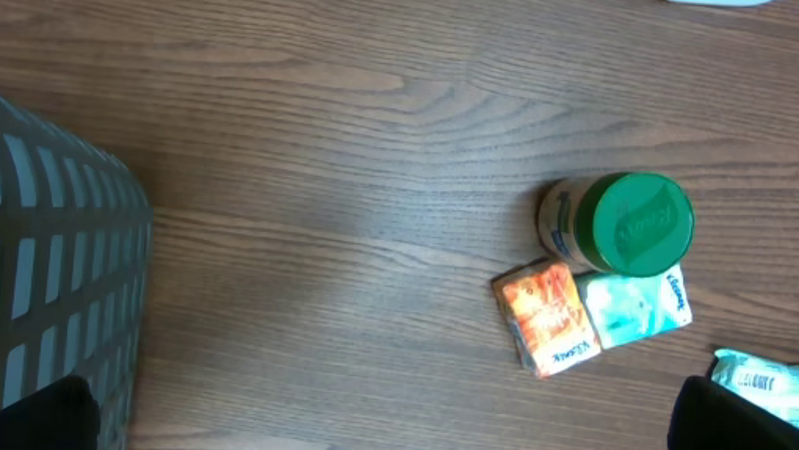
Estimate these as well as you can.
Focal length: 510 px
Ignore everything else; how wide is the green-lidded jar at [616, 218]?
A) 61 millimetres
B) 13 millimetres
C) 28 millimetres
A)
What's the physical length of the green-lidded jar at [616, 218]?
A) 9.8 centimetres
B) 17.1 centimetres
A)
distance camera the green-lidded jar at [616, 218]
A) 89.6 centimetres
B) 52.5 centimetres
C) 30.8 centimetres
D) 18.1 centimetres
C)
